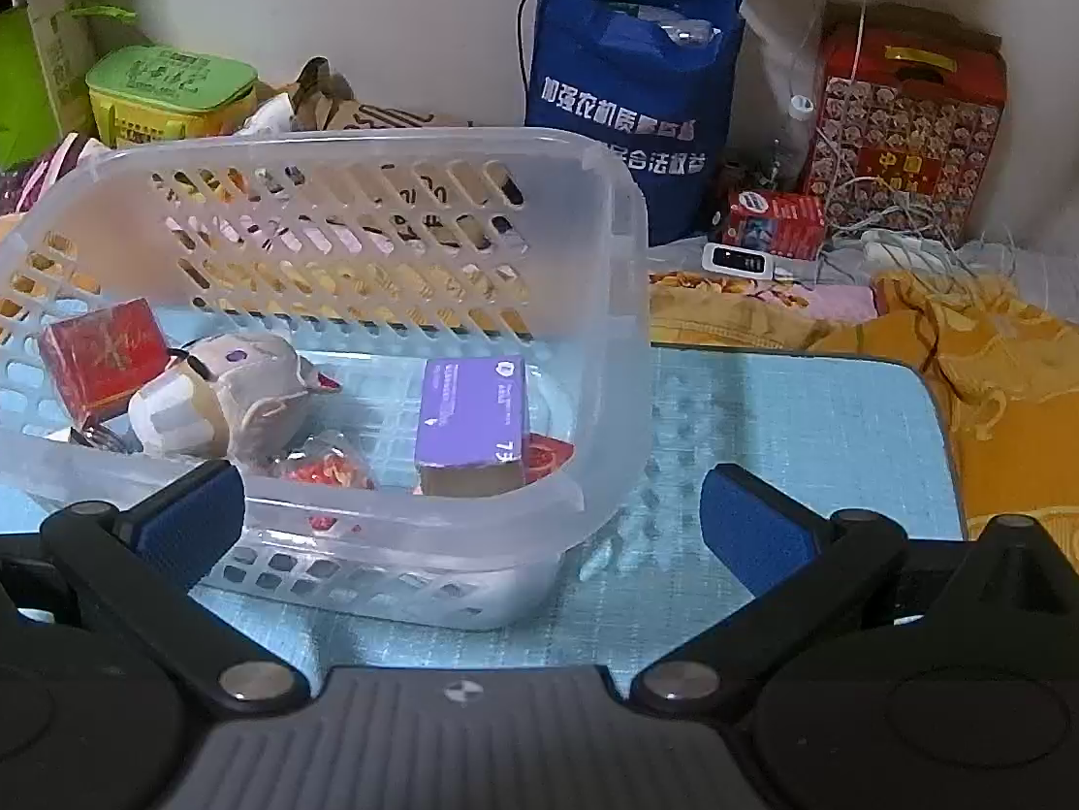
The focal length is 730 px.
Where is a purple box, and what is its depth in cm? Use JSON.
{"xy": [471, 410], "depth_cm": 26.1}
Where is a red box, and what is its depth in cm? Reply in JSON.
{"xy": [103, 355], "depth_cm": 31.3}
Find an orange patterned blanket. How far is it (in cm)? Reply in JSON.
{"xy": [1046, 386], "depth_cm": 53.8}
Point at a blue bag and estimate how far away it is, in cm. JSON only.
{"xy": [629, 95], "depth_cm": 79.3}
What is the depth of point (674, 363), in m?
0.366
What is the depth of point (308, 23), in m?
1.013
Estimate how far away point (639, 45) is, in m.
0.760
